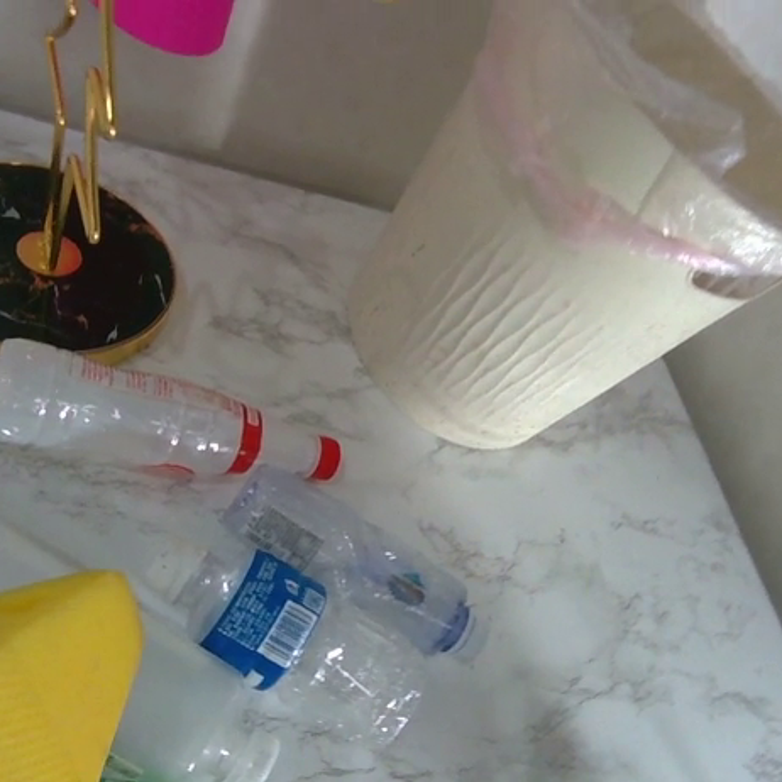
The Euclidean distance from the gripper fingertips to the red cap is 36.6 cm.
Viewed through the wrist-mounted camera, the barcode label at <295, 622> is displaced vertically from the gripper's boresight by 19.6 cm down.
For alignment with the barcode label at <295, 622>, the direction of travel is left.
